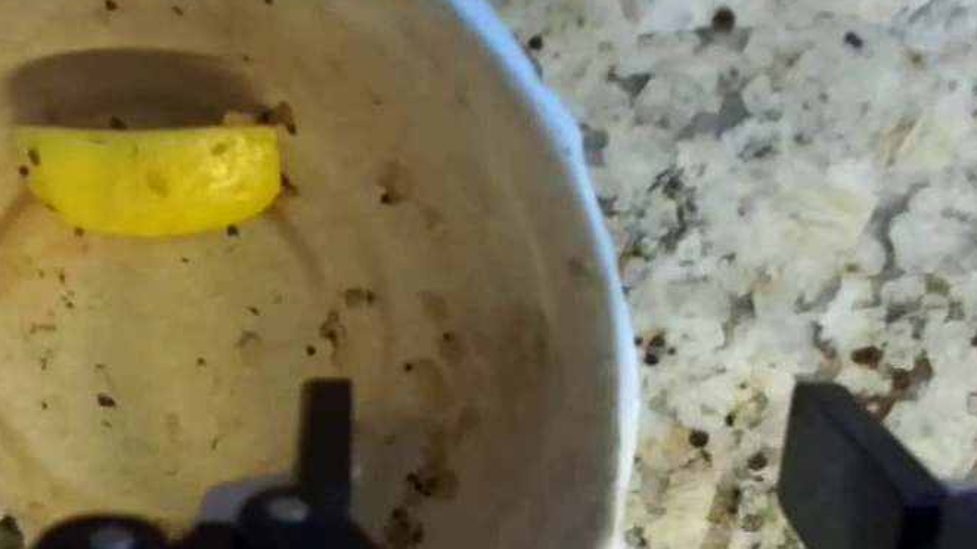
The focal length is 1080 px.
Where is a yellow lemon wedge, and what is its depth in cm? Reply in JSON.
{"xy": [139, 183], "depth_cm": 22.0}
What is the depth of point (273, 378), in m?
0.248
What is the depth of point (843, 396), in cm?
15.4
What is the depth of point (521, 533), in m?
0.211
